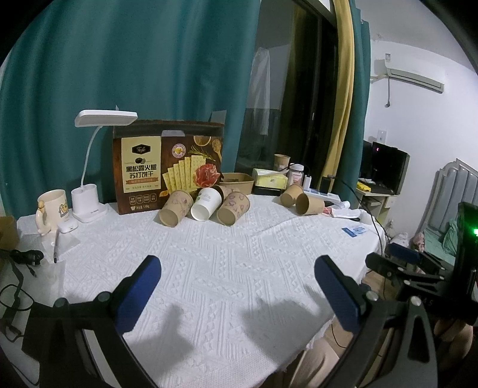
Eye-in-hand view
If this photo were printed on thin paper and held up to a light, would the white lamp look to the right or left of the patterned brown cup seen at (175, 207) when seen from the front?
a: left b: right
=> a
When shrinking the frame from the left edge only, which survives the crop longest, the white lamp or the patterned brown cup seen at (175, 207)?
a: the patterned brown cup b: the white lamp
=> a
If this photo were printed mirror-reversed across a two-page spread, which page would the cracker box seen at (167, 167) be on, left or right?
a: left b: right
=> b
